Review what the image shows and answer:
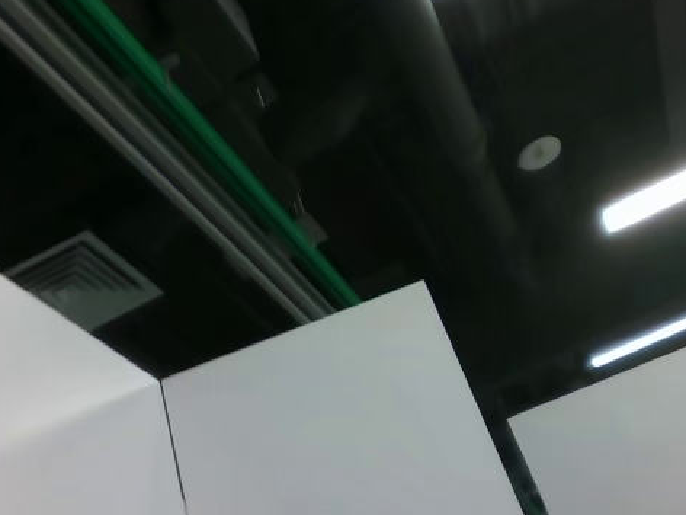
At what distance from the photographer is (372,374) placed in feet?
3.725

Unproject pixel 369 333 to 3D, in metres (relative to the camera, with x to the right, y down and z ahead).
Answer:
(0.035, 0.101, 1.165)

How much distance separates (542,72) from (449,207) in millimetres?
645

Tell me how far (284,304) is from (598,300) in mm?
1990

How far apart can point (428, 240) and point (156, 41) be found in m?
1.658

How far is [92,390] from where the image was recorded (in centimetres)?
102.0

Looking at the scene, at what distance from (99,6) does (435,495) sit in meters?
1.630

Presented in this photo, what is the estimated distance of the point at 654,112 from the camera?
369.4 cm

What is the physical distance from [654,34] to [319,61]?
1.331 metres

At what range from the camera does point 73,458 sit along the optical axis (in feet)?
3.004

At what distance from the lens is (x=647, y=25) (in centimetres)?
330.5

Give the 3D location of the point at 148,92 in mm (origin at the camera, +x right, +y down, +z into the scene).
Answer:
(-526, -448, 2396)

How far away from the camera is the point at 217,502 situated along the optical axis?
108.9cm

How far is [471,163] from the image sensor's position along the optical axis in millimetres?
3330

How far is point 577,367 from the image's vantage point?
4569 millimetres

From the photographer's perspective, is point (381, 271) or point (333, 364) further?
point (381, 271)

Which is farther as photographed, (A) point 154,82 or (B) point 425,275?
(B) point 425,275

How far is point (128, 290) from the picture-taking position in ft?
9.945

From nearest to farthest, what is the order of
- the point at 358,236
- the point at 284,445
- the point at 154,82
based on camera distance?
the point at 284,445, the point at 154,82, the point at 358,236

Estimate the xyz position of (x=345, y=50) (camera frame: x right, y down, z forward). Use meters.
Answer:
(0.007, -0.673, 2.881)

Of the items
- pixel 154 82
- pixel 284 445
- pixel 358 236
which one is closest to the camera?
pixel 284 445

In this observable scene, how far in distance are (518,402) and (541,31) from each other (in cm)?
213.8

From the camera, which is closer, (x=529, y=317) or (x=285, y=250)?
(x=285, y=250)
